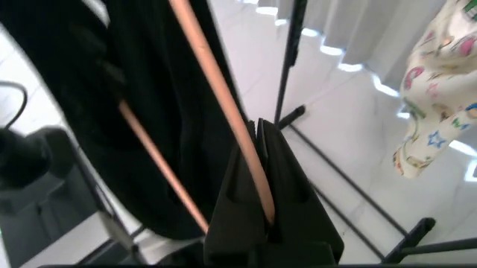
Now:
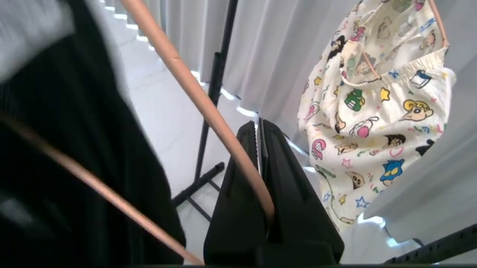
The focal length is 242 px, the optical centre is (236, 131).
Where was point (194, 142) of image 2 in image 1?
[273, 85]
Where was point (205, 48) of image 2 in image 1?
out of view
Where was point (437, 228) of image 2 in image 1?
out of view
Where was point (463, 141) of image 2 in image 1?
out of view
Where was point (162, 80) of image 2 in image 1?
[241, 22]
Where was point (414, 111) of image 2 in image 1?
out of view
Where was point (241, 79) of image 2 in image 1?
[327, 10]
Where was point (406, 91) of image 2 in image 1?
out of view
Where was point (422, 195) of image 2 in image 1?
out of view
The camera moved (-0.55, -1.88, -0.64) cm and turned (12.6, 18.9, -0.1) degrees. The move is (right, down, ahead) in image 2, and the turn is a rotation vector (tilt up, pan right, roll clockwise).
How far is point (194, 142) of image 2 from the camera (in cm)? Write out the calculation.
Same point in image 1: (273, 85)
Lens distortion: small
With the camera's turn undone = (273, 85) rotated by (-12.6, -18.9, 0.1) degrees = (192, 139)
Parallax in y = 139 - 142 = -3 px, too small to triangulate
Depth ≈ 142.6 cm
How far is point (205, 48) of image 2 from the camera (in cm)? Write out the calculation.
Same point in image 1: out of view, so can't triangulate
Depth ≈ 160.9 cm
